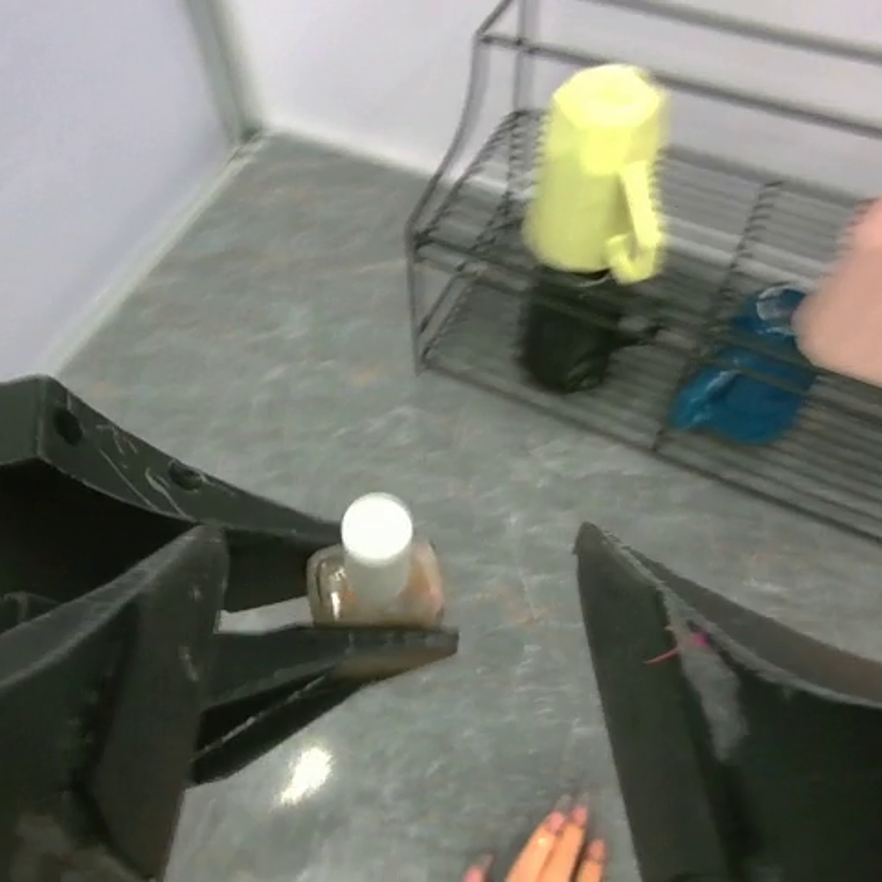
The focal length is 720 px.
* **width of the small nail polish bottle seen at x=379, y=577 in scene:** 3.2 centimetres
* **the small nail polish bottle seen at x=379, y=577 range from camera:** 16.1 centimetres
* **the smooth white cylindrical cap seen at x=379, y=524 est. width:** 1.4 centimetres
